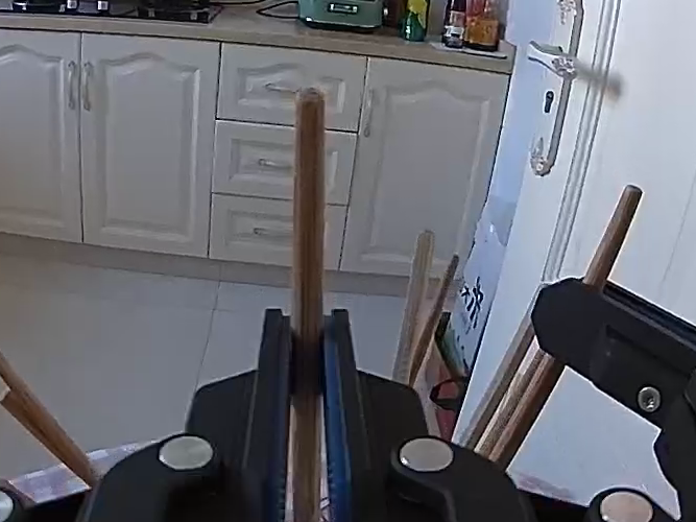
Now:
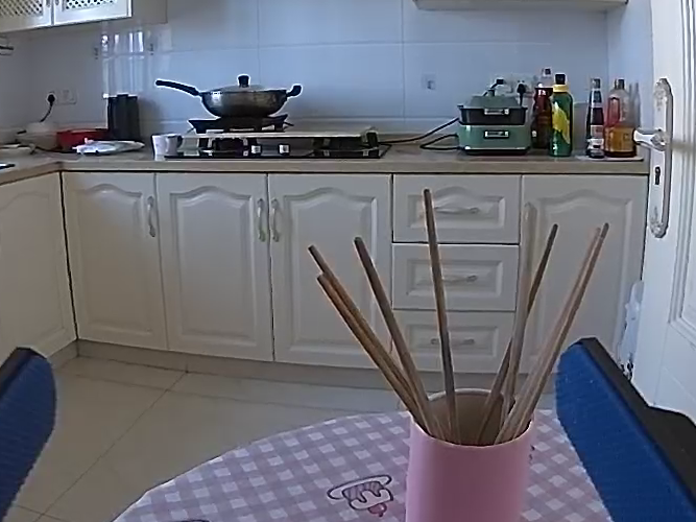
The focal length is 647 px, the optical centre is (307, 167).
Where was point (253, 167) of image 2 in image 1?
[67, 25]
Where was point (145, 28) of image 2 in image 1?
out of view
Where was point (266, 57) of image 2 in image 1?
out of view
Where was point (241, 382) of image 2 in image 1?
[48, 265]
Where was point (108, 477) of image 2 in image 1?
out of view
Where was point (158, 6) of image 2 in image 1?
out of view
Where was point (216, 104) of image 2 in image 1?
out of view
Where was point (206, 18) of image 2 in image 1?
out of view
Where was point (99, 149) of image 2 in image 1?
out of view
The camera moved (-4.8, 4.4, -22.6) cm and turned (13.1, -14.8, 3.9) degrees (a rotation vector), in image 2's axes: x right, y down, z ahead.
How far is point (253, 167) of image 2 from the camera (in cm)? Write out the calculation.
In image 1: (67, 25)
Lens distortion: too large to triangulate
Depth ≈ 207.7 cm
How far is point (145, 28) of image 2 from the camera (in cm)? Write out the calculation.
In image 1: out of view, so can't triangulate
Depth ≈ 266.8 cm
